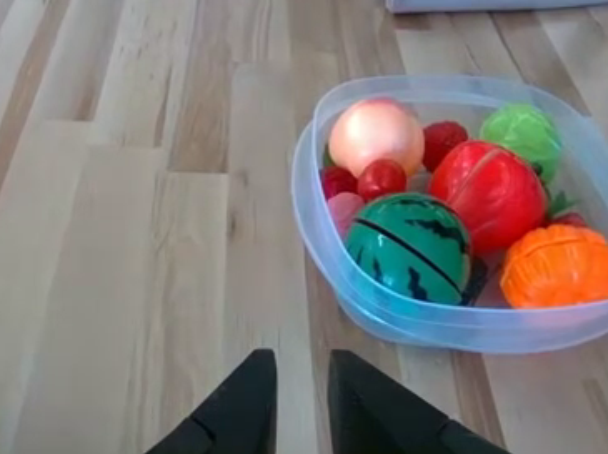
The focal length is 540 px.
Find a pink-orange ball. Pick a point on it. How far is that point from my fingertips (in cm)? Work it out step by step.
Where the fingertips would meet: pixel (312, 378), depth ≈ 11.0 cm
Pink-orange ball: pixel (378, 132), depth ≈ 28.7 cm
Ahead = object depth - fingertip depth = 28.7 - 11.0 = 17.7 cm
Right of the fingertips ≈ 5.2 cm
Down from the fingertips ≈ -10.0 cm
Total distance = √(ahead² + right² + down²) = √(17.7² + 5.2² + (-10.0)²) = 21.0 cm
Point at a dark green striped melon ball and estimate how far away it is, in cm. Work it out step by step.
Location: (408, 238)
Opposite edges: (353, 224), (470, 263)
Apparent size = √((470 - 353)² + (263 - 224)²) = 123 px
Actual size ≈ 5.7 cm
Distance = focal length · actual size / apparent size = 540 · 5.7 / 123 = 25.0 cm
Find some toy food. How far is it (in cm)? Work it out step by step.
Location: (563, 271)
Opposite edges: (558, 225), (564, 304)
Apparent size = √((564 - 558)² + (304 - 225)²) = 79 px
Actual size ≈ 3.6 cm
Distance = focal length · actual size / apparent size = 540 · 3.6 / 79 = 24.6 cm
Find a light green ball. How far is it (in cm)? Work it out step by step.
Location: (518, 128)
Opposite edges: (495, 113), (558, 158)
Apparent size = √((558 - 495)² + (158 - 113)²) = 77 px
Actual size ≈ 4.3 cm
Distance = focal length · actual size / apparent size = 540 · 4.3 / 77 = 30.2 cm
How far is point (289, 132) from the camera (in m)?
0.36
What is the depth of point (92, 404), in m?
0.25
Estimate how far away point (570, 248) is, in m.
0.24
